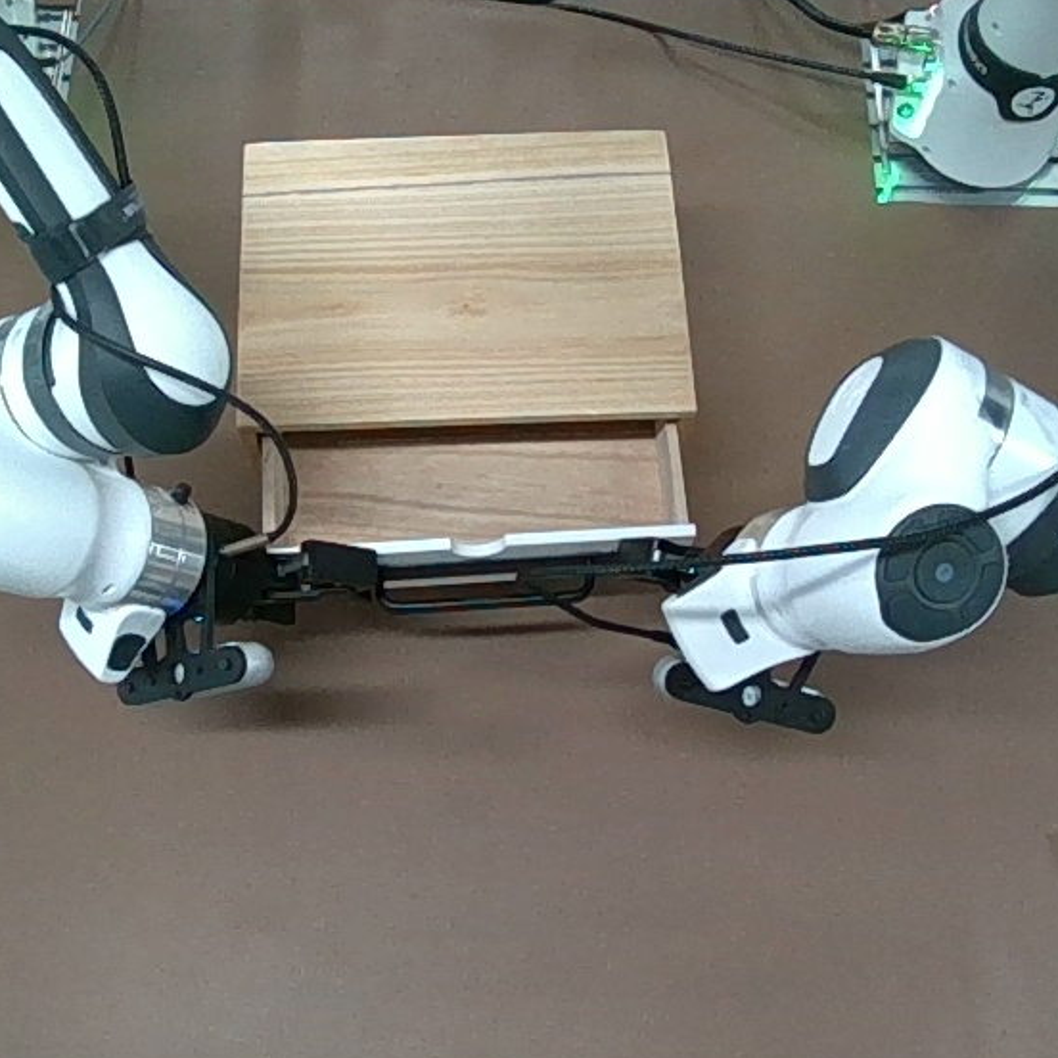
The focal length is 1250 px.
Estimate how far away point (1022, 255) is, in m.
1.233
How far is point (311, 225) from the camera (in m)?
0.994
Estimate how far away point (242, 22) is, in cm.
133.0
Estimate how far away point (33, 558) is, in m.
0.717
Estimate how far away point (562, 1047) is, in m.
1.000
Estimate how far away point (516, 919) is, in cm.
103.1
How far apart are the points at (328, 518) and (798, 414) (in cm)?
47.2
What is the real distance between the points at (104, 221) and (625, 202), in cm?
47.9
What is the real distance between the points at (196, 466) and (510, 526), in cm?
33.5
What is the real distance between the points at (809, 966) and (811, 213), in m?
0.731
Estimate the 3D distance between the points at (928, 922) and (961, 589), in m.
0.508
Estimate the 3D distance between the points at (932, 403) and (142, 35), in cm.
101.9
